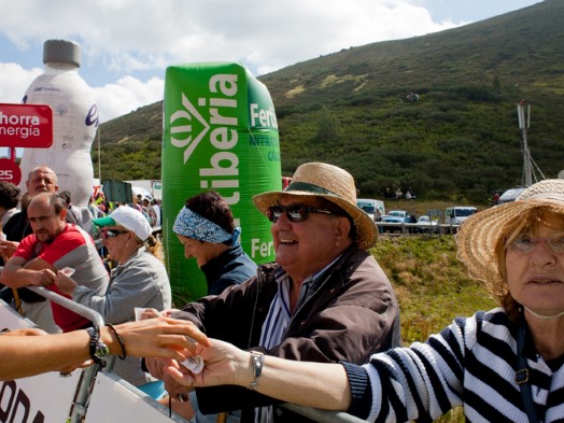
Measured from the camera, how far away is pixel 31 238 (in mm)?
4374

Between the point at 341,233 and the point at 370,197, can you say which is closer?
the point at 341,233

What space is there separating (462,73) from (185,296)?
77.9 m

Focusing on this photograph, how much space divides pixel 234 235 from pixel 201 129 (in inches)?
178

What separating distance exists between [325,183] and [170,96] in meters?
5.99

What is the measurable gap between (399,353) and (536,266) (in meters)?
0.50

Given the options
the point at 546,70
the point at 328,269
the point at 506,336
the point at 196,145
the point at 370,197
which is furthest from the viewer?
the point at 546,70

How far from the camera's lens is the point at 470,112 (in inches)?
2307

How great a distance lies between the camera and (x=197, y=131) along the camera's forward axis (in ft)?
25.5

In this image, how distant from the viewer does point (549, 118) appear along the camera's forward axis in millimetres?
56566

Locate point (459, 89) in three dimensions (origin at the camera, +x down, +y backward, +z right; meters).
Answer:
(-14.54, -66.01, 21.10)

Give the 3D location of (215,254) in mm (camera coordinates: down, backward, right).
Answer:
(280, -3471, -432)

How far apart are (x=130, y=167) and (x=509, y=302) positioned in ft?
155

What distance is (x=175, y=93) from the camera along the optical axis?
7.86 m

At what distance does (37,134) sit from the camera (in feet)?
28.6

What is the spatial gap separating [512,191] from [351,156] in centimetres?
2341

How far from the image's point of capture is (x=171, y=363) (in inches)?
70.2

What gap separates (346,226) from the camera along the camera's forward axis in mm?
2496

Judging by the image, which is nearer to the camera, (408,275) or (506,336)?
(506,336)

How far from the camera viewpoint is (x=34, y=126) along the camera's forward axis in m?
8.73

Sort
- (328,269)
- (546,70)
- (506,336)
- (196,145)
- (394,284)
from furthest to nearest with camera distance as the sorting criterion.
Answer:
(546,70), (394,284), (196,145), (328,269), (506,336)

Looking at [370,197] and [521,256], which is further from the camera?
[370,197]

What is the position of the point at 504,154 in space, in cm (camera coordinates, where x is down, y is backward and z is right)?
(-480, -4674, 1870)
